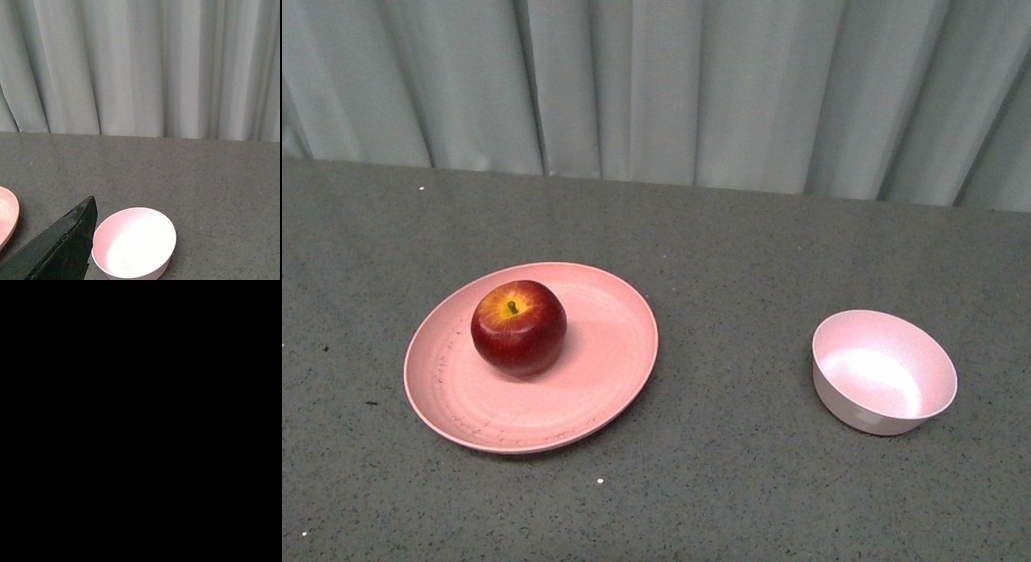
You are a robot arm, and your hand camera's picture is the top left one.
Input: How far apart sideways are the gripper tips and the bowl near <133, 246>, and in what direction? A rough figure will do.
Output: left: 8cm
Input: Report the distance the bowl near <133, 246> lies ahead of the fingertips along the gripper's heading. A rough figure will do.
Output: 22cm
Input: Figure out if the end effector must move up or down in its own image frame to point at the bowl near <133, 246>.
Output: down
